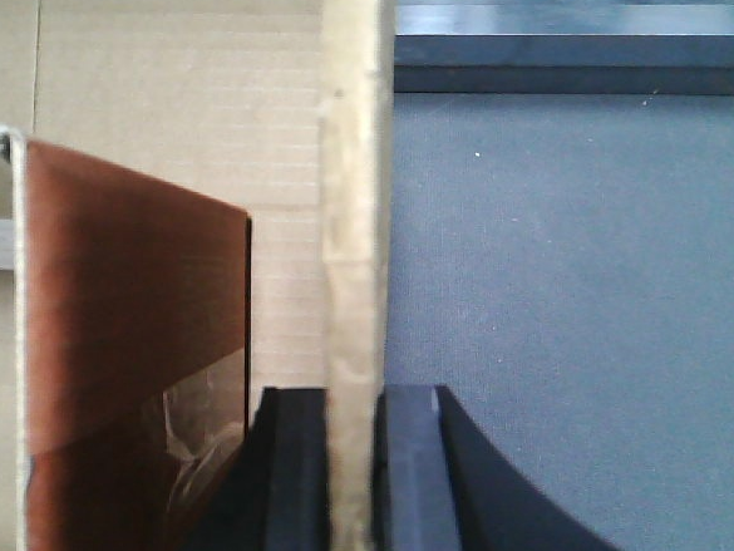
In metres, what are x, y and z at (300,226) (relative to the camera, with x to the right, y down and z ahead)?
(-0.029, -0.022, 0.272)

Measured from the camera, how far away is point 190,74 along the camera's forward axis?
27.7cm

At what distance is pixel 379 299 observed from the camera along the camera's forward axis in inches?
3.63

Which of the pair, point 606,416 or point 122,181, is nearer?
point 122,181

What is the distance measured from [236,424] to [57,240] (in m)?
0.129

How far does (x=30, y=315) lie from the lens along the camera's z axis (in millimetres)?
100

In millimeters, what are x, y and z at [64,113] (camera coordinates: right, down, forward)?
(-136, -73, 276)

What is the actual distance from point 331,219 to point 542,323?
1.536 feet

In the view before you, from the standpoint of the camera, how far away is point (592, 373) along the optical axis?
50.7 centimetres

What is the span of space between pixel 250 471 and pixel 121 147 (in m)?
0.223

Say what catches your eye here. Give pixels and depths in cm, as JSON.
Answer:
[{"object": "red-brown panel", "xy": [129, 334], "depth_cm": 12.9}]

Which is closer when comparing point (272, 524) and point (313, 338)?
point (272, 524)

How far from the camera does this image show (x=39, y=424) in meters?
0.103

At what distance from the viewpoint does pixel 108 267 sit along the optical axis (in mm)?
120

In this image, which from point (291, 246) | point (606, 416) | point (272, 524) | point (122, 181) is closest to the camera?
point (272, 524)

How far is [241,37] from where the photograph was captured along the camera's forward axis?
0.277 m

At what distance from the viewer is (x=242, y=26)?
27.7 centimetres

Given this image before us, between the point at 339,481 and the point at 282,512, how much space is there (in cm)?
1.0
